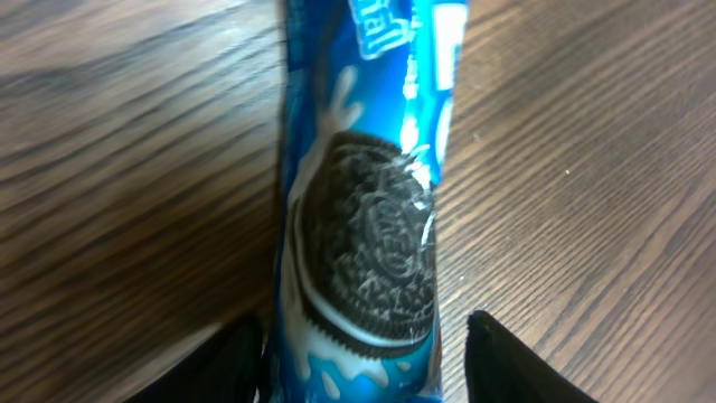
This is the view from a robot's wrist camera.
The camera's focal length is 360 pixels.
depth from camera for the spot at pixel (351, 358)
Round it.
about 7 centimeters
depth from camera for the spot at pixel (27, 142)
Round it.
about 8 centimeters
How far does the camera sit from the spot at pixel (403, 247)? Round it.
about 7 centimeters
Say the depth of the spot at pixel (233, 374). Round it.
about 7 centimeters
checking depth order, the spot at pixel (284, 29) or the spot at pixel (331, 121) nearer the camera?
the spot at pixel (331, 121)
